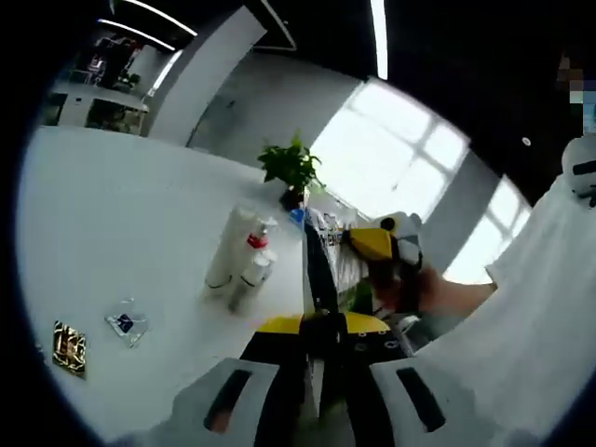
How far is the surface at (394, 284) from me, looking through this camera (cm)? A rough figure will do. Tell me briefly.

Its depth is about 23cm.

Which is the more faraway one, the surface at (298, 223) or the surface at (233, 91)? Tell me briefly.

I'd go with the surface at (233, 91).

Which is at less depth: the surface at (437, 163) or the surface at (172, 251)? Tell me briefly.

The surface at (172, 251) is nearer the lens.

